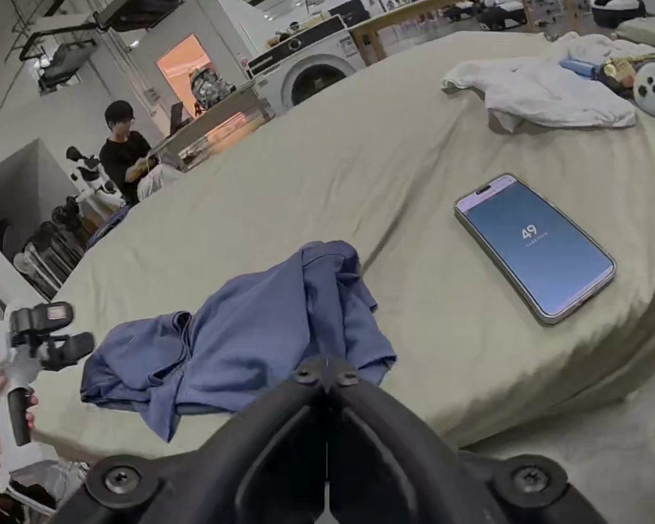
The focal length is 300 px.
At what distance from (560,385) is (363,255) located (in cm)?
21.2

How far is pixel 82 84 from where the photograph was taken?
3.956 meters

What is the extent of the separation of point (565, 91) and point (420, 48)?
84.3 centimetres

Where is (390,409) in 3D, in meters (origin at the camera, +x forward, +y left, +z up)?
(0.086, -0.020, -0.047)

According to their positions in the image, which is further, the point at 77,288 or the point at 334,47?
the point at 334,47

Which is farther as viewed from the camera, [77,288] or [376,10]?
[376,10]

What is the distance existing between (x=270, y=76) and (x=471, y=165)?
1.491 m

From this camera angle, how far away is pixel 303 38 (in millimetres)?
1260

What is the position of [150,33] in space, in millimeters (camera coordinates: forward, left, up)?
(4316, 3908, 4834)

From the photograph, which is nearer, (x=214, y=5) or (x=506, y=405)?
(x=506, y=405)

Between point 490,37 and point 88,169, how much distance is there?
176.86 inches

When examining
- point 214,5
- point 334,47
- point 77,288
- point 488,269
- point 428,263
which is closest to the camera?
point 488,269

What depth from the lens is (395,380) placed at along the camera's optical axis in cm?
19.7

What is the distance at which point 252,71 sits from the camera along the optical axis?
1364 mm

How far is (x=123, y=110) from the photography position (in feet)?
4.898

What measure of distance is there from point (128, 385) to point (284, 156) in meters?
0.535

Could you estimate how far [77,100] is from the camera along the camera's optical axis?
386.2 cm

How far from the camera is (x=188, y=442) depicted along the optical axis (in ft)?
0.758

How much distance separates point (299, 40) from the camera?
1.268 meters

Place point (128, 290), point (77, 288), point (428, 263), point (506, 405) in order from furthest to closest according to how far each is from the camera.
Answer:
1. point (77, 288)
2. point (128, 290)
3. point (428, 263)
4. point (506, 405)

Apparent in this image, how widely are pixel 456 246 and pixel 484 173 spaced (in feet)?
0.346

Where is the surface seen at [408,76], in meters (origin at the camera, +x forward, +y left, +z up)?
(0.633, -0.210, 0.465)

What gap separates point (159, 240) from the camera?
657 millimetres
